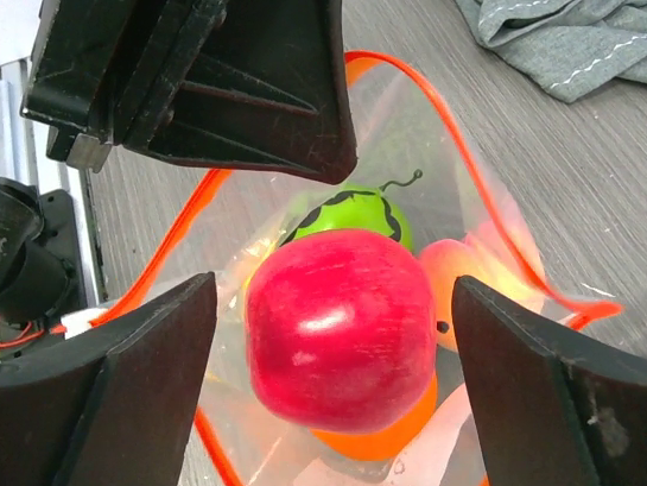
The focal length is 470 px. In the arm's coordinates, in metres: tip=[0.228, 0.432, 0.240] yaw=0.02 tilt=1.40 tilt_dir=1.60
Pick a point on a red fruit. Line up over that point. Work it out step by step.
Red fruit: pixel (341, 305)
Spot straight below the gripper: (334, 295)
Error right in the picture ≈ 0.002 m
Error up in the picture ≈ -0.003 m
Picture right, in the arm's axes = (cos(yaw), sin(yaw)) = (cos(0.02), sin(0.02)) = (1.000, 0.020)
Picture up, in the arm's axes = (-sin(yaw), cos(yaw)) = (-0.020, 1.000)
Move = error right · picture right + error up · picture up = 0.002 · (1.000, 0.020) + (-0.003) · (-0.020, 1.000) = (0.002, -0.003) m
New position = tip + move = (0.228, 0.432) + (0.002, -0.003) = (0.230, 0.429) m
Length of the move = √(0.002² + (-0.003)²) = 0.004 m
Lined up before the move (within 0.02 m)? 0.004 < 0.02, so yes
